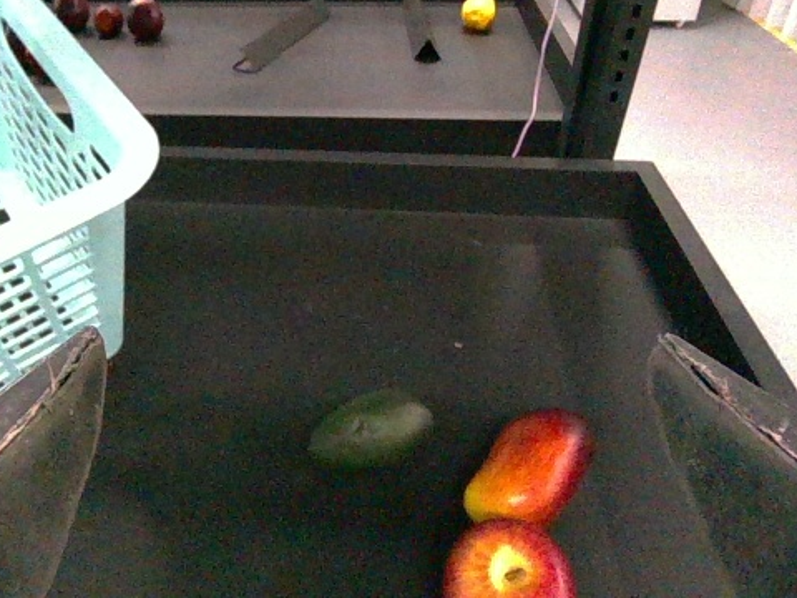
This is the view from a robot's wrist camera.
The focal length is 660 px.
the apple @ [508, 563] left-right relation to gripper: Right.
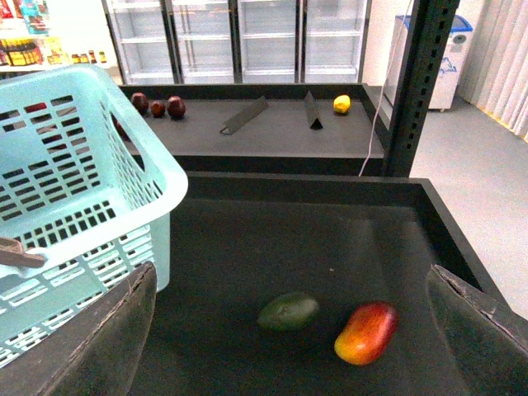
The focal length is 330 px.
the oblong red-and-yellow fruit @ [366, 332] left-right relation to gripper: Right.
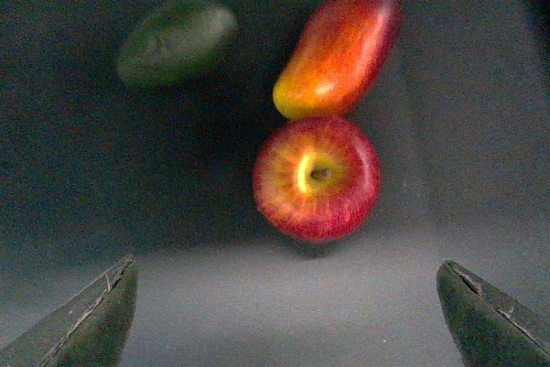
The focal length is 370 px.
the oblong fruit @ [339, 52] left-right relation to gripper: Right.
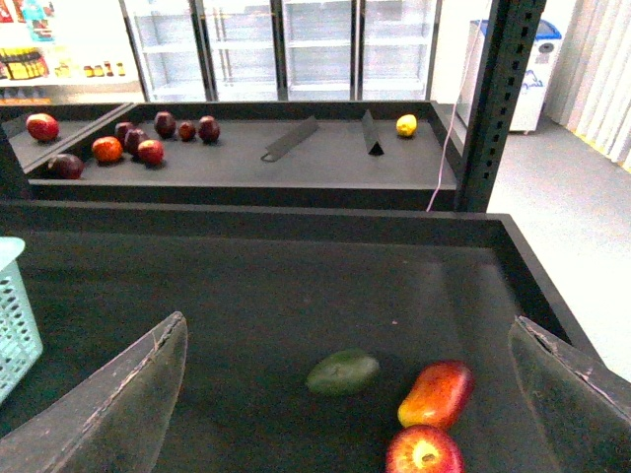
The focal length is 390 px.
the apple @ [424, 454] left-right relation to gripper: Right.
